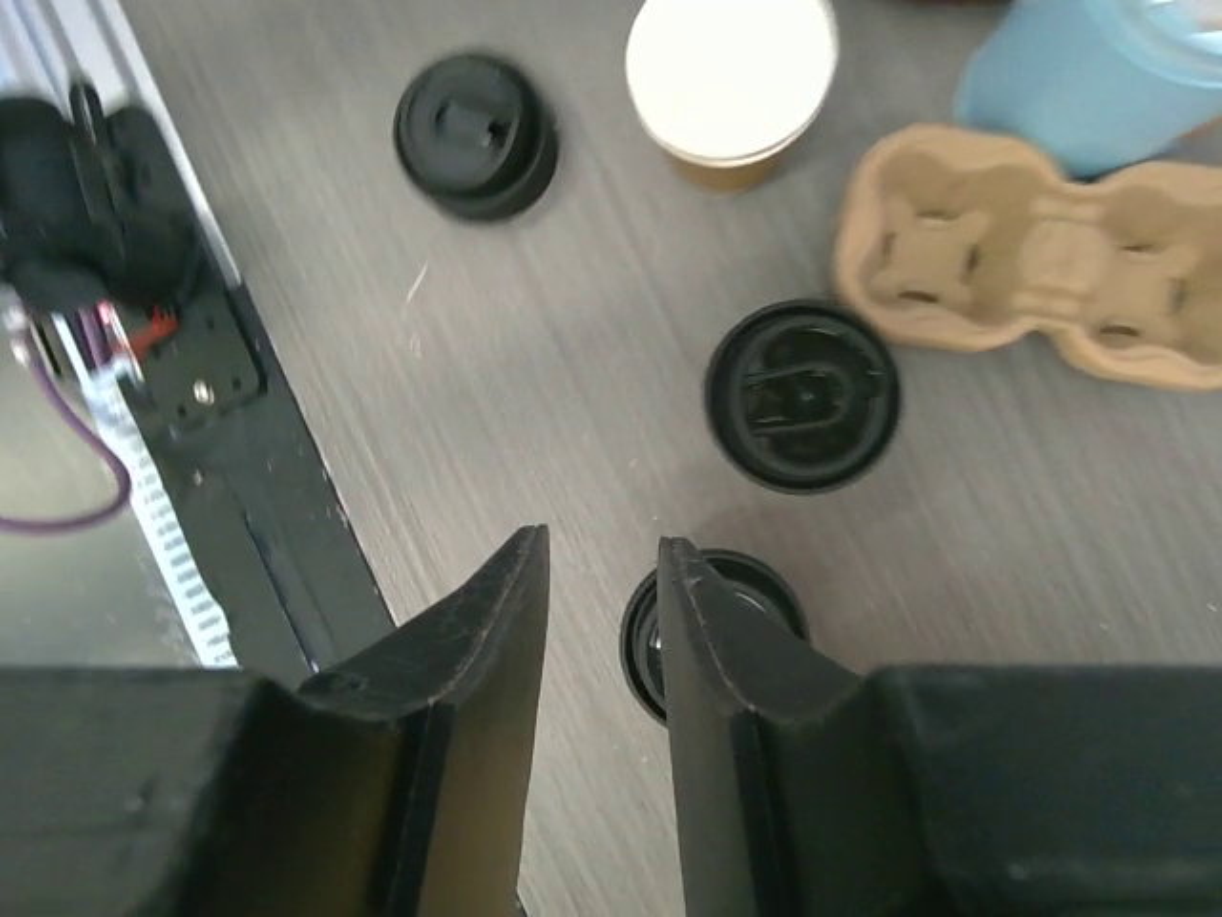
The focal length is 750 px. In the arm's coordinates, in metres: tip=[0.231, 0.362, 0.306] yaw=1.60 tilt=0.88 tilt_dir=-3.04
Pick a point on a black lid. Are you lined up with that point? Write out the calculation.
Black lid: at (804, 381)
Where the gripper would land if it went straight down: (653, 488)
Gap right in the picture ≈ 0.071 m
Gap up in the picture ≈ 0.052 m
Picture right, in the arm's axes = (cos(yaw), sin(yaw)) = (cos(1.60), sin(1.60)) = (-0.029, 1.000)
Picture up, in the arm's axes = (-sin(yaw), cos(yaw)) = (-1.000, -0.029)
Move = gap right · picture right + gap up · picture up = 0.071 · (-0.029, 1.000) + 0.052 · (-1.000, -0.029) = (-0.054, 0.069) m
Goal = tip + move = (0.231, 0.362) + (-0.054, 0.069) = (0.177, 0.431) m
Distance to move = √((-0.054)² + 0.069²) = 0.088 m
Lined up (within 0.02 m)? 0.088 ≥ 0.02, so no
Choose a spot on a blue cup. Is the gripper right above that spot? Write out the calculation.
Blue cup: at (1100, 81)
Where the gripper would land if it went straight down: (653, 488)
Gap right in the picture ≈ 0.187 m
Gap up in the picture ≈ 0.174 m
Picture right, in the arm's axes = (cos(yaw), sin(yaw)) = (cos(1.60), sin(1.60)) = (-0.029, 1.000)
Picture up, in the arm's axes = (-sin(yaw), cos(yaw)) = (-1.000, -0.029)
Move = gap right · picture right + gap up · picture up = 0.187 · (-0.029, 1.000) + 0.174 · (-1.000, -0.029) = (-0.179, 0.182) m
Goal = tip + move = (0.231, 0.362) + (-0.179, 0.182) = (0.052, 0.544) m
Distance to move = √((-0.179)² + 0.182²) = 0.255 m
Lined up (within 0.02 m)? 0.255 ≥ 0.02, so no
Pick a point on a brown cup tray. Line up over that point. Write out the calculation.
Brown cup tray: at (969, 247)
Where the gripper would land if it went straight down: (653, 488)
Gap right in the picture ≈ 0.170 m
Gap up in the picture ≈ 0.133 m
Picture right, in the arm's axes = (cos(yaw), sin(yaw)) = (cos(1.60), sin(1.60)) = (-0.029, 1.000)
Picture up, in the arm's axes = (-sin(yaw), cos(yaw)) = (-1.000, -0.029)
Move = gap right · picture right + gap up · picture up = 0.170 · (-0.029, 1.000) + 0.133 · (-1.000, -0.029) = (-0.138, 0.166) m
Goal = tip + move = (0.231, 0.362) + (-0.138, 0.166) = (0.093, 0.528) m
Distance to move = √((-0.138)² + 0.166²) = 0.216 m
Lined up to begin with (within 0.02 m)? 0.216 ≥ 0.02, so no
